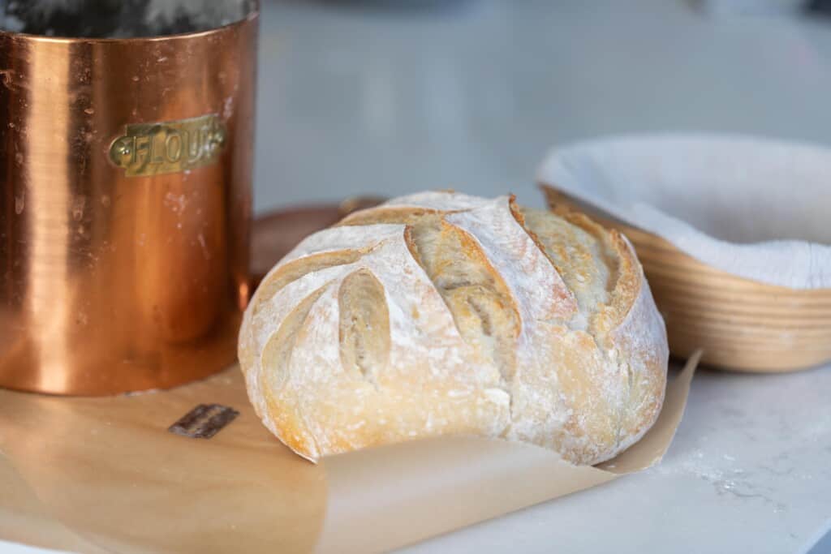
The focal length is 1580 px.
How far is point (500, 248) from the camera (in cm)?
80.1
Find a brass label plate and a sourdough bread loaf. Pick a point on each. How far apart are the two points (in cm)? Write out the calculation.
Brass label plate: pixel (169, 146), depth ≈ 83.2 cm
Sourdough bread loaf: pixel (455, 332), depth ≈ 76.1 cm
Gap in the image plane ≈ 17.7 cm
Depth gap = 83.2 − 76.1 = 7.1 cm
Distance = √(gap in the image plane² + depth gap²) = √(17.7² + 7.1²) = 19.1 cm
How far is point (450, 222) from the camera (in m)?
0.808
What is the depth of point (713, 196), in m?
1.023
